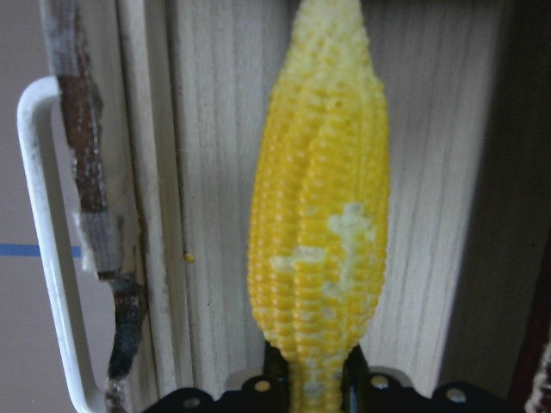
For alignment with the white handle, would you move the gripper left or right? left
